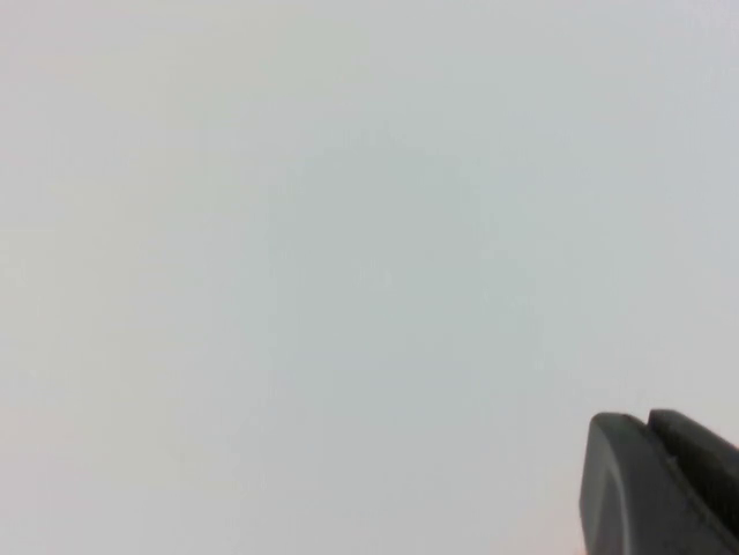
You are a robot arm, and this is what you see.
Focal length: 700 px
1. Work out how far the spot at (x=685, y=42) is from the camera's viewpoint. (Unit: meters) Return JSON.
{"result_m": 0.499}
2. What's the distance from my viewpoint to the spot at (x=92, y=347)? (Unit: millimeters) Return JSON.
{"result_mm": 519}
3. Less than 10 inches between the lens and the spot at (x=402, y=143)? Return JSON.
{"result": false}
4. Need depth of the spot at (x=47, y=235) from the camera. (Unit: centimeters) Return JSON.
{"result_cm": 50.7}
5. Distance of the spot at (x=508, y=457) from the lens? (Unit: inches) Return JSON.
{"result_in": 21.2}
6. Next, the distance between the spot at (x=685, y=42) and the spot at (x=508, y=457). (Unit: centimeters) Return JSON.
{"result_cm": 32.9}
